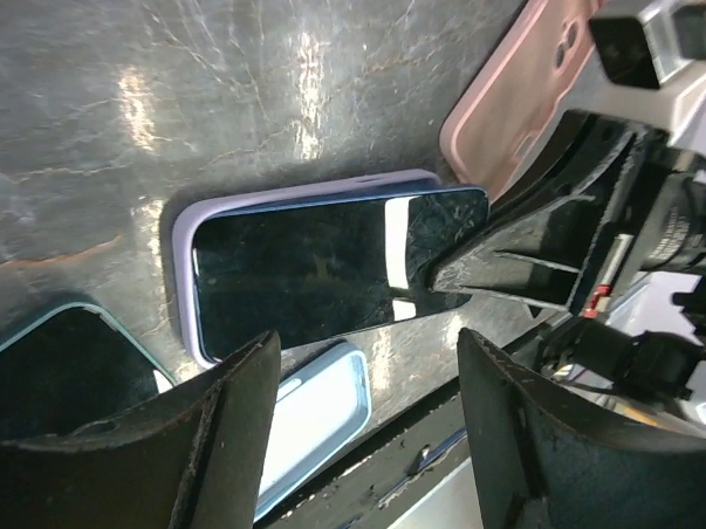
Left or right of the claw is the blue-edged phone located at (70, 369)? Left, judging by the image.
